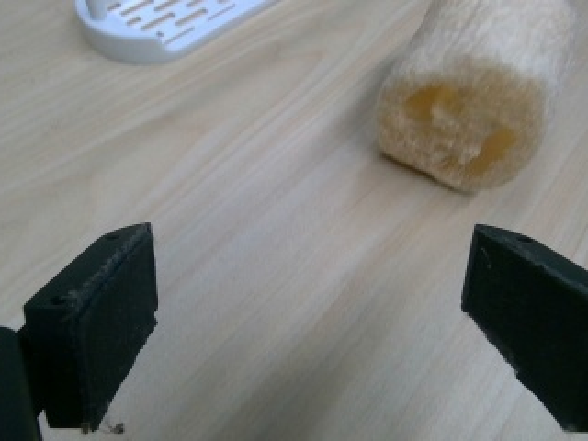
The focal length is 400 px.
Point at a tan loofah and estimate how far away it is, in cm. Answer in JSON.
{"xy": [471, 85], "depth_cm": 12.8}
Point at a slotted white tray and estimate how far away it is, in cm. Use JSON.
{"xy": [142, 32], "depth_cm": 19.1}
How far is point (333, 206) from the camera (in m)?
0.166
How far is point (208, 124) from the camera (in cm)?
18.4
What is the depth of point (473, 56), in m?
0.128
